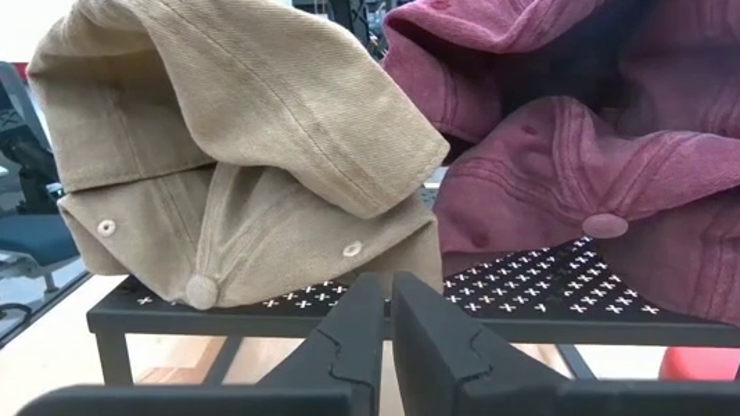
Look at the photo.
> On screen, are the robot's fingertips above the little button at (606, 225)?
no
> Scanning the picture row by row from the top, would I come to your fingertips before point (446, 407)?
yes
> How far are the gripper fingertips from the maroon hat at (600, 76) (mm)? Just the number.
232
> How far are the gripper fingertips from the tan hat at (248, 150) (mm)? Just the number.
106
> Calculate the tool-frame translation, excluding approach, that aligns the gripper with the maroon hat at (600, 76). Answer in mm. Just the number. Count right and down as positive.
(139, -38)
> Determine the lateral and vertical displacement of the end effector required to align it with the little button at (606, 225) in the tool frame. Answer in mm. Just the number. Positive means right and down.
(122, 31)
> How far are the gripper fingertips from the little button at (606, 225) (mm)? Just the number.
172
